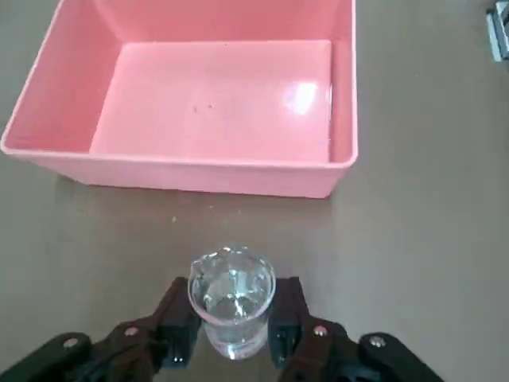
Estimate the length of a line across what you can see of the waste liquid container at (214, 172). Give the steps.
True size ≈ 31.6 cm
Edge pixels: (18, 99), (356, 99)
Size in the image = 356 - 18 = 338 px
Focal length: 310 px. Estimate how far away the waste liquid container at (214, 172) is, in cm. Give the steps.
Depth = focal length × true size / size in the image = 310 × 31.6 / 338 = 29.0 cm
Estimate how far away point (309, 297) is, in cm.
30.3
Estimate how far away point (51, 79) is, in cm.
32.6
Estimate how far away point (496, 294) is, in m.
0.286
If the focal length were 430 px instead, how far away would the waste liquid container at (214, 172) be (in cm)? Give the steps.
Depth = focal length × true size / size in the image = 430 × 31.6 / 338 = 40.2 cm
